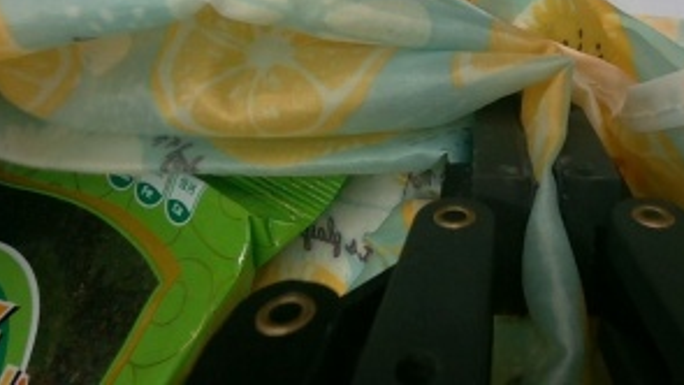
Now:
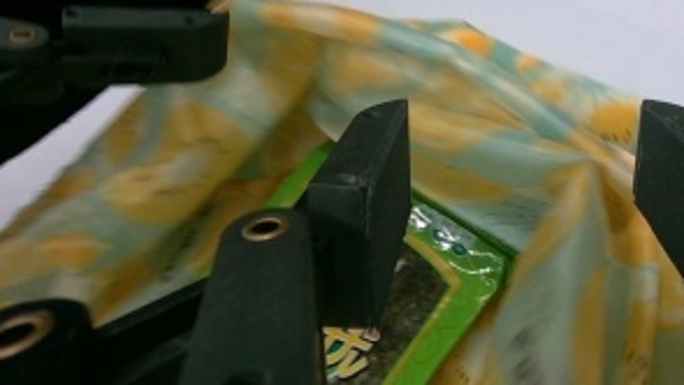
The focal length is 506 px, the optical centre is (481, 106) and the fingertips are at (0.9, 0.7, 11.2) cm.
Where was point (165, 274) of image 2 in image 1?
out of view
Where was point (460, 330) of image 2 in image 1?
[176, 362]
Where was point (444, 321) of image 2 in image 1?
[144, 353]
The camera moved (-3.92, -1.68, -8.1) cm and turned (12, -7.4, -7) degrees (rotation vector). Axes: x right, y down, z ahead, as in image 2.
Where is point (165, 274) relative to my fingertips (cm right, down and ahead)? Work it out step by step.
Same point in image 1: out of view, so can't triangulate
Depth by eye ≈ 20.5 cm
Right of the camera = (x - centre x) · depth / focal length = (165 - 481) · 20.5 / 506 = -12.8 cm
Down from the camera = (y - centre y) · depth / focal length = (274 - 106) · 20.5 / 506 = 6.8 cm
Offset = (right, down, depth) - fingertips = (-12.8, 6.8, 20.5) - (0.9, 0.7, 11.2) = (-13.7, 6.1, 9.3) cm
Would closing now pinch that exact spot? no
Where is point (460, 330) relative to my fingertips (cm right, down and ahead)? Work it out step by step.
Same point in image 1: (176, 362)
Lens distortion: small
Corrected for the turn = (176, 362) rotated by (-12, 7.4, 7) degrees = (191, 446)
Parallax in x = 191 - 460 = -269 px
Pixels from centre = 191 - 481 = -290 px
Depth = (focal length · move right - pixels from centre · move ahead) / parallax = (506 · (-3.92) - (-290) · (-8.1)) / (-269) = (-1983.52 - 2349) / (-269) = -4332.52 / (-269) = 16.1 cm
Right of the camera = (x - centre x) · depth / focal length = (460 - 481) · 16.1 / 506 = -0.7 cm
Down from the camera = (y - centre y) · depth / focal length = (330 - 106) · 16.1 / 506 = 7.1 cm
Offset = (right, down, depth) - fingertips = (-0.7, 7.1, 16.1) - (0.9, 0.7, 11.2) = (-1.6, 6.4, 4.9) cm
Would closing now pinch that exact spot? no
